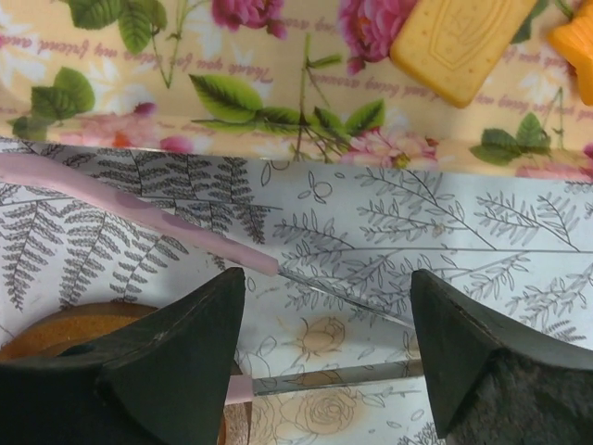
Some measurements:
I'm trying to figure out if pixel x=246, y=109 or pixel x=195, y=348 is closer to the camera. Which?
Answer:
pixel x=195, y=348
Give me the range from the camera to pixel x=13, y=34. I need it in meters. Digits only.
Answer:
0.14
Give me the range from the camera to pixel x=462, y=341. I need it in meters. Digits only.
Answer:
0.09
